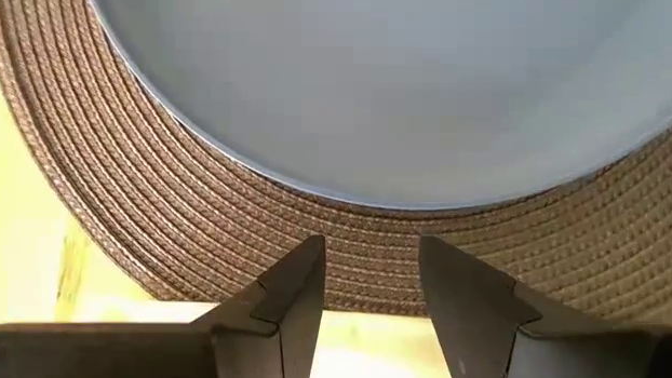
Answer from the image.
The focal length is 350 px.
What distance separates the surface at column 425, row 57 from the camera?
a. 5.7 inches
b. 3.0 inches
a
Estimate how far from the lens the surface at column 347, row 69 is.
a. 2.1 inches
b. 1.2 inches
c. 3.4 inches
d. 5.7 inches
d
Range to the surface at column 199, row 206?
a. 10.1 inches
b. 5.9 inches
b
